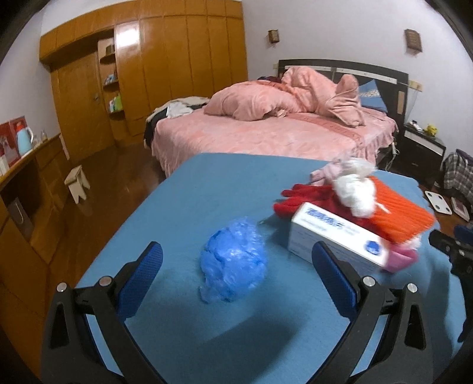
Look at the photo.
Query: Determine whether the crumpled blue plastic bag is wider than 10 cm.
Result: No.
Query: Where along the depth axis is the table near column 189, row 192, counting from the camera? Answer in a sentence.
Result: That's 32.0 cm.
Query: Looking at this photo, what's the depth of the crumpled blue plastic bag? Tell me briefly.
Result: Looks like 15.9 cm.
